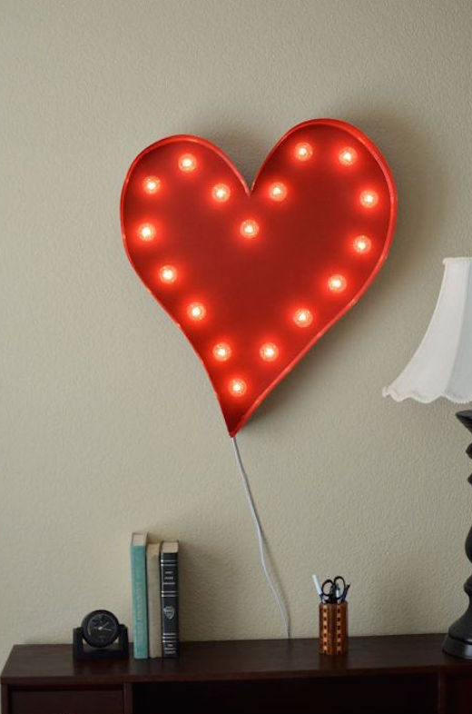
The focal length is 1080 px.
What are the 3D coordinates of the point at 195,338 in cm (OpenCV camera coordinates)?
(-9, -4, 237)

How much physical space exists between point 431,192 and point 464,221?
99mm

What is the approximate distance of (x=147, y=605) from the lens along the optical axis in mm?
2282

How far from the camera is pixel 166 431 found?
2.43 meters

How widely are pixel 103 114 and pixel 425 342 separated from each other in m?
0.86

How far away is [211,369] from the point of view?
7.75 ft

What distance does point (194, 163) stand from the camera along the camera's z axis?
2357 millimetres

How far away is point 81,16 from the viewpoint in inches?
94.3

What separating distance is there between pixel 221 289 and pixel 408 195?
0.47m

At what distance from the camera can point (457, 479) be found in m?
2.46

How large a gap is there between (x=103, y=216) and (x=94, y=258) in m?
0.09

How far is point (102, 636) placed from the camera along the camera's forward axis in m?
2.28

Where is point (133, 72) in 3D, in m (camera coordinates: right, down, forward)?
(-0.22, -0.63, 2.40)

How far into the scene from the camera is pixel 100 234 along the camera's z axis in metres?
2.40

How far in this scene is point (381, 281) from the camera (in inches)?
95.8

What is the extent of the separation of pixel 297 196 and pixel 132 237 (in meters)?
0.37

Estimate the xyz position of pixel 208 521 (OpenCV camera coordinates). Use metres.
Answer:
(-0.06, 0.37, 2.44)

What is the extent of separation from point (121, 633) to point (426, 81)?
1.39 meters
